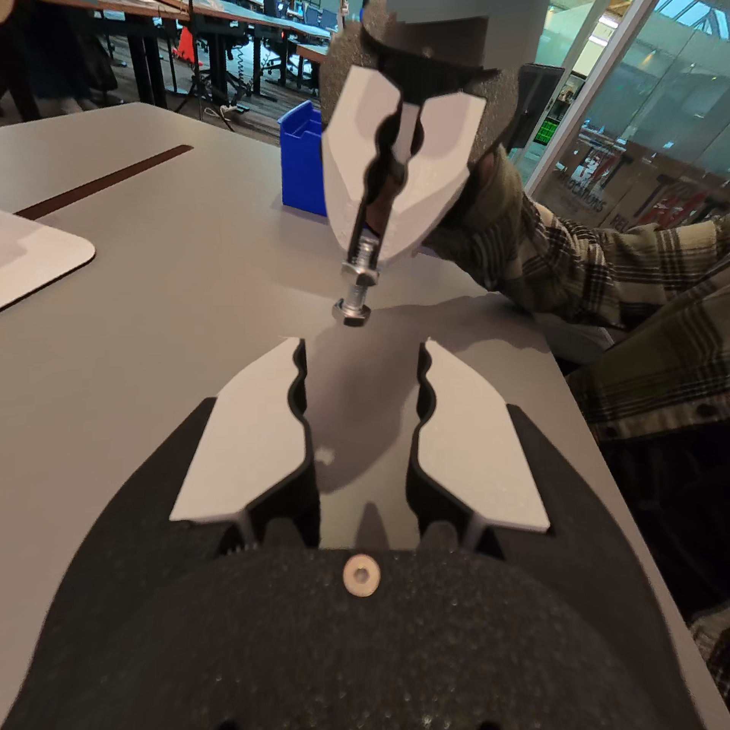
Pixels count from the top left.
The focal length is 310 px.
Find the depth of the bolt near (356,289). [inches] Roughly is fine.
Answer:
5
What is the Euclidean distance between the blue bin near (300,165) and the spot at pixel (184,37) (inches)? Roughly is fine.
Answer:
194
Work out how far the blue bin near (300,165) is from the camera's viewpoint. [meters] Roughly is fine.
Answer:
0.42
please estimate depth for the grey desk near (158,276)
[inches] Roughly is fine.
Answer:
11
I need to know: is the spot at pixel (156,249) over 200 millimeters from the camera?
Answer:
Yes
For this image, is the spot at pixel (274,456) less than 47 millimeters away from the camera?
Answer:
No
